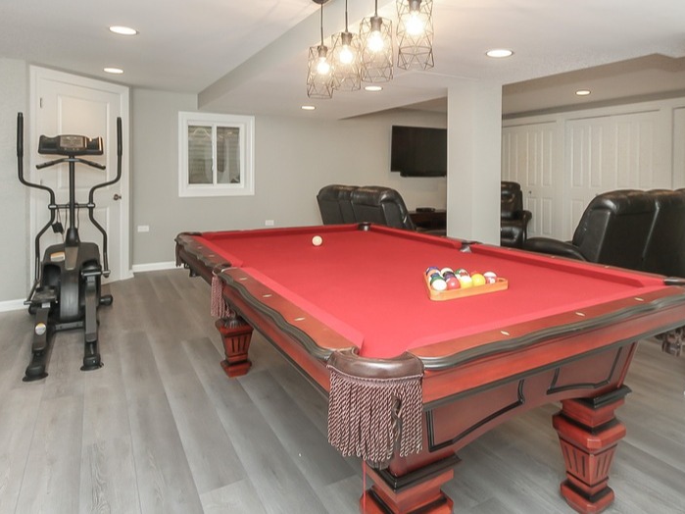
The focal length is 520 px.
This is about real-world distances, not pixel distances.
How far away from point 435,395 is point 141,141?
6026 millimetres

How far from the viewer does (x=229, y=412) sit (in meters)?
2.65

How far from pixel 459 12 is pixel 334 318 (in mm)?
1928

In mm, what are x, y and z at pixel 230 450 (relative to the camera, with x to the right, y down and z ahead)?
(-465, 817, 2264)

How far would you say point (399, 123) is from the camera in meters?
8.05

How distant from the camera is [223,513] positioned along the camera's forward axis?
1.83 metres

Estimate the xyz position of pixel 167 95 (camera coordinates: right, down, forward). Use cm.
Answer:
(-205, -191, 643)

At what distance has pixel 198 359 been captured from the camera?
3.43 m

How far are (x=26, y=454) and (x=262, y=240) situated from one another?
170cm

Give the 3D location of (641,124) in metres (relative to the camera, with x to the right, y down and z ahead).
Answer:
(3.81, -1.70, 6.32)

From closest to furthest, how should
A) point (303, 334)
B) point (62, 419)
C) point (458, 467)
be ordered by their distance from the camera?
1. point (303, 334)
2. point (458, 467)
3. point (62, 419)

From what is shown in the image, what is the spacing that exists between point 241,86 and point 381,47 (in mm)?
2896

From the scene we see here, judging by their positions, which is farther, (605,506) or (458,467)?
(458,467)

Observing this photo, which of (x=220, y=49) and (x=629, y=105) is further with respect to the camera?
(x=629, y=105)

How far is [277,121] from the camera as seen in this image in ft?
23.4

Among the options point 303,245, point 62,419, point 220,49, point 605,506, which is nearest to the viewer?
point 605,506

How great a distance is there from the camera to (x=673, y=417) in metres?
2.39

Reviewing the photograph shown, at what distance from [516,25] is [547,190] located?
5.37 m

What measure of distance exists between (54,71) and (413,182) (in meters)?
5.00

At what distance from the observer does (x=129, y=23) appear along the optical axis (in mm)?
3487

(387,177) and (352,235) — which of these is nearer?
(352,235)

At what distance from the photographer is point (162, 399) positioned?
282 cm

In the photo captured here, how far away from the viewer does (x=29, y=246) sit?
496 cm
